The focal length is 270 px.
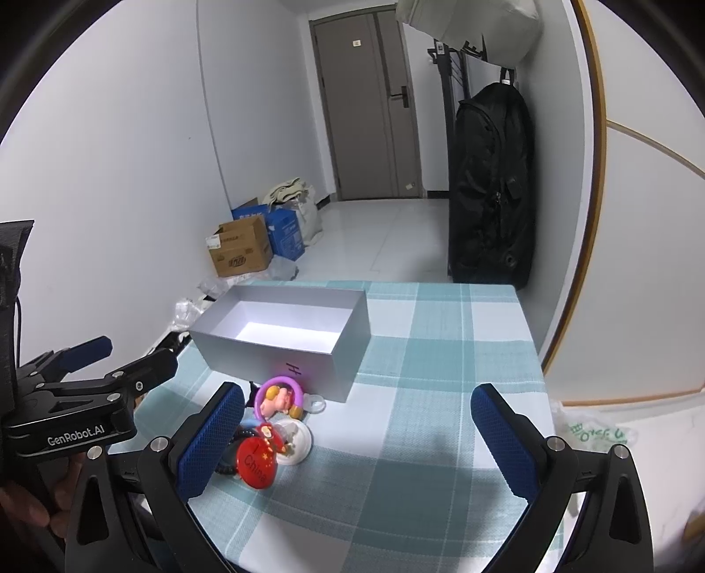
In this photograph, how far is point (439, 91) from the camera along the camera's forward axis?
1698 millimetres

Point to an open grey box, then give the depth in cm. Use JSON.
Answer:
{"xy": [308, 353], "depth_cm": 21.2}

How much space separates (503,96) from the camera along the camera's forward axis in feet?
1.057

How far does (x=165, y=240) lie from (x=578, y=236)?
51.87 inches

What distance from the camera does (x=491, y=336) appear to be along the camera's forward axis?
0.904ft

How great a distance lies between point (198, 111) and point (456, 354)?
1.492 metres

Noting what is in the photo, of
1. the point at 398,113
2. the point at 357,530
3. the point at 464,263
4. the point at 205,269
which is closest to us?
the point at 357,530

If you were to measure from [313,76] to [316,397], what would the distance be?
2.728m

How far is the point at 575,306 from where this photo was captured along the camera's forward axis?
325 millimetres

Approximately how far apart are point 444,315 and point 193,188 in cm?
126.5

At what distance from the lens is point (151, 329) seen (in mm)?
890

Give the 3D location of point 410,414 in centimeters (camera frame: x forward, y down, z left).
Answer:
(21.8, 9.3, -4.4)

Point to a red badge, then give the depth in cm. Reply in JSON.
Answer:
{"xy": [255, 460], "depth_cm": 16.7}

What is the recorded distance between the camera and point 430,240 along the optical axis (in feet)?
5.023

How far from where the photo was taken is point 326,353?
0.677 feet

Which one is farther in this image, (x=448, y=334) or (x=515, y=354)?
(x=448, y=334)

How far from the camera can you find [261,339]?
328 mm

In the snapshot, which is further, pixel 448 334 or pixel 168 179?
pixel 168 179

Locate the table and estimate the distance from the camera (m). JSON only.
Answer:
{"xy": [441, 353], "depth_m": 0.272}

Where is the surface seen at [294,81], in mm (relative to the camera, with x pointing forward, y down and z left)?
(1634, -1855, 538)
